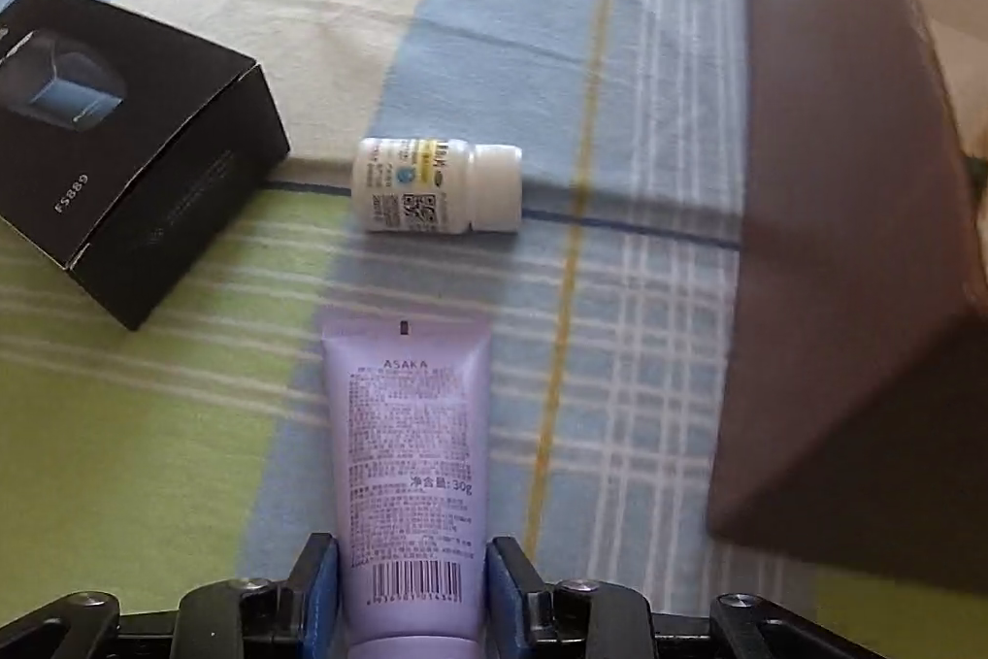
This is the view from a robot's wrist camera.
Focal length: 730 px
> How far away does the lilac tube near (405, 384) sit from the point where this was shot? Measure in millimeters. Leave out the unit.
146
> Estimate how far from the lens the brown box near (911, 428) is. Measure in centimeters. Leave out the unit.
8.4
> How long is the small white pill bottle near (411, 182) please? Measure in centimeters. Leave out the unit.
4.7
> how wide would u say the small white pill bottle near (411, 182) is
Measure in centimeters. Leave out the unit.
2.6
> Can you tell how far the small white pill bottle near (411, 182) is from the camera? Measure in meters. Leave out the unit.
0.193
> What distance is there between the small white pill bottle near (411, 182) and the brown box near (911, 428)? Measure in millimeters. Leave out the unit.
142
